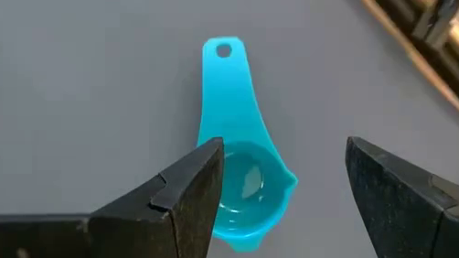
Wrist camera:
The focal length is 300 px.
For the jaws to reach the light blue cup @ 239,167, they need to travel twenty-seven millimetres to the left, fifty-four millimetres down and seventy-seven millimetres forward.
